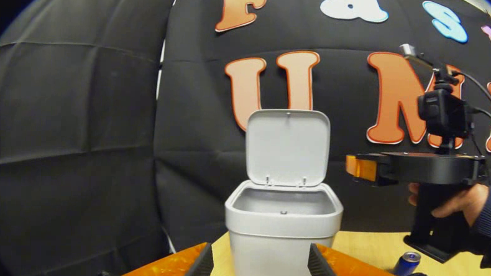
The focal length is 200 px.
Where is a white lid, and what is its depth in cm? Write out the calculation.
Pixel: (286, 131)
Opposite edges: (246, 147), (329, 147)
Span in pixels = 329 - 246 = 83 px
True span: about 22.9 cm
Depth = focal length * true span / span in pixels = 200 * 22.9 / 83 = 55.2 cm
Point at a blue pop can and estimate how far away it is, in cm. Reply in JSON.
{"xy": [407, 263], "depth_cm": 36.1}
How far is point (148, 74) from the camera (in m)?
0.69
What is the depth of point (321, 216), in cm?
33.7
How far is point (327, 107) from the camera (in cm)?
62.9
